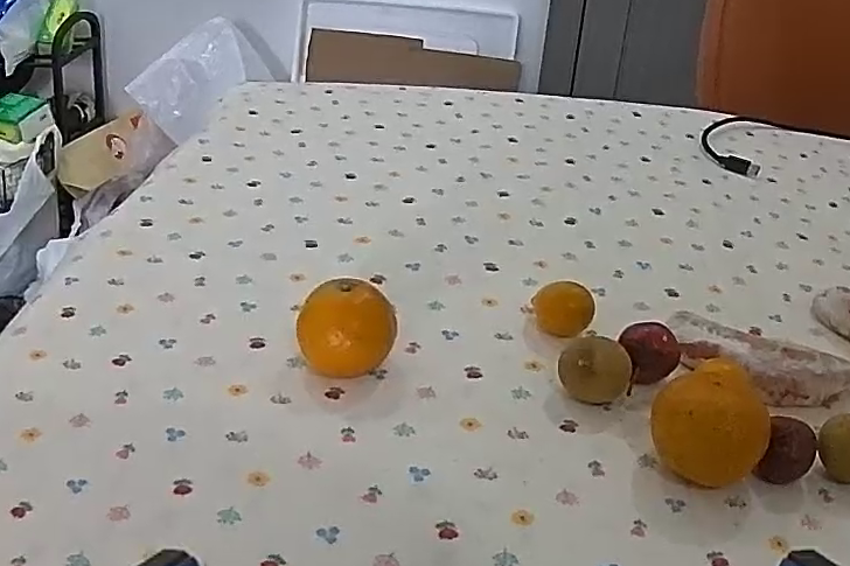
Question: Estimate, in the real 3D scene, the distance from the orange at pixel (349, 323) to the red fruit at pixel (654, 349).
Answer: 120 mm

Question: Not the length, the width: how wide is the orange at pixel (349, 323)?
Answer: 38 mm

